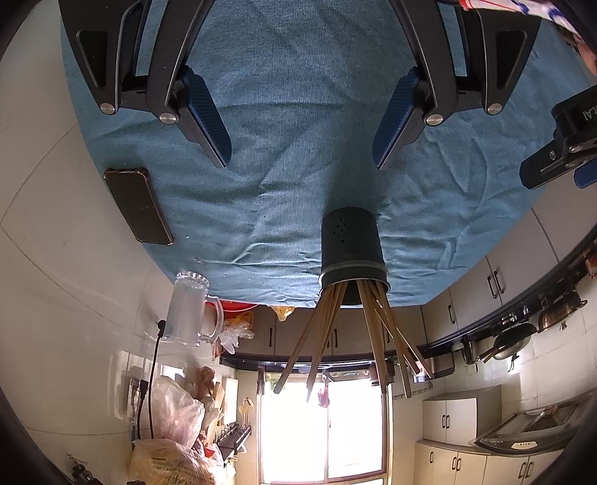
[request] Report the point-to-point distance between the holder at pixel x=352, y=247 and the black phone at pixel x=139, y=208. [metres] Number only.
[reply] 0.30
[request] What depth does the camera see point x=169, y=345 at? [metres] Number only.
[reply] 0.63
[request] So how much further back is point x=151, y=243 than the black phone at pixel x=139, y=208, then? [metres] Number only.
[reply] 0.07
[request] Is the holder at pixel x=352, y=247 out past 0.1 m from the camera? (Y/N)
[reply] Y
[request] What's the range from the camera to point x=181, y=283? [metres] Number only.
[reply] 0.44
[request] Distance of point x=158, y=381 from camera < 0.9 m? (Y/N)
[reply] Y
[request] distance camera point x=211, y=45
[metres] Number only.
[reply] 0.13
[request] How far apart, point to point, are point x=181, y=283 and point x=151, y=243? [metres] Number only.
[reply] 0.13
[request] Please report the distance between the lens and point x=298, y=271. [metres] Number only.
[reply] 0.42
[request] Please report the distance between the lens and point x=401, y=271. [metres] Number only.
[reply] 0.42
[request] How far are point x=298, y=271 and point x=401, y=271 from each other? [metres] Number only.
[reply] 0.21
